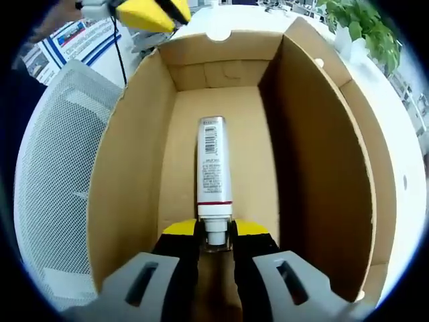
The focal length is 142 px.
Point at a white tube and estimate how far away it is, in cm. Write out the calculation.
Position in the image: (213, 164)
Edges: (197, 185), (230, 183)
Size in the image = √((230 - 197)² + (185 - 183)²) = 33 px
Real size ≈ 2.7 cm
Distance from the camera = focal length · real size / size in the image = 142 · 2.7 / 33 = 11.6 cm
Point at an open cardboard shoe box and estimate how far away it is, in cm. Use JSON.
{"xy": [134, 174], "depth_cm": 10.1}
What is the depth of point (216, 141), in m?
0.123
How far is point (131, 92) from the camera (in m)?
0.094
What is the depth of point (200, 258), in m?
0.110
